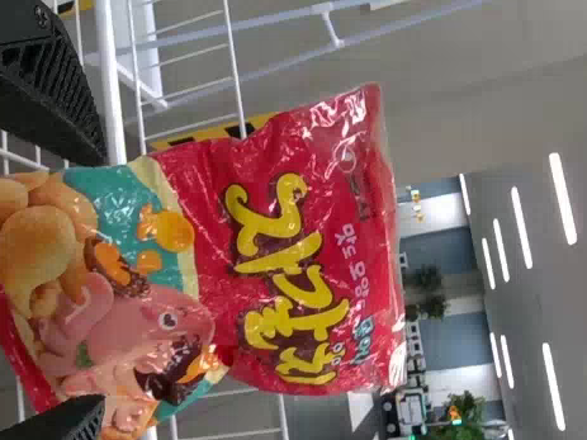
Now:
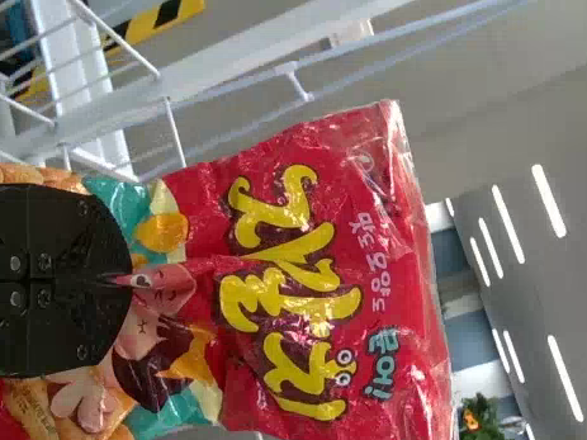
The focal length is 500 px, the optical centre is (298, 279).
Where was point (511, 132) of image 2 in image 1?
[531, 110]
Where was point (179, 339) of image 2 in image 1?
moved
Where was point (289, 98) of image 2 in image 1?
[322, 41]
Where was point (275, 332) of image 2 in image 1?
moved
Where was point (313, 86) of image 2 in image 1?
[345, 33]
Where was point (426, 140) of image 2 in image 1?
[447, 103]
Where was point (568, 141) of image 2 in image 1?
[586, 131]
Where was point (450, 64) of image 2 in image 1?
[481, 31]
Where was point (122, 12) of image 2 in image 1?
out of view
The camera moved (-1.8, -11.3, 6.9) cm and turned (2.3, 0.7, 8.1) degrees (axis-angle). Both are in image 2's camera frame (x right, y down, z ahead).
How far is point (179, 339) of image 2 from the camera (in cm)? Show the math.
Same point in image 1: it moved, so can't triangulate
Estimated depth: about 20.5 cm
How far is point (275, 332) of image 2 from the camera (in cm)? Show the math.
Same point in image 1: it moved, so can't triangulate
Estimated depth: about 19.5 cm
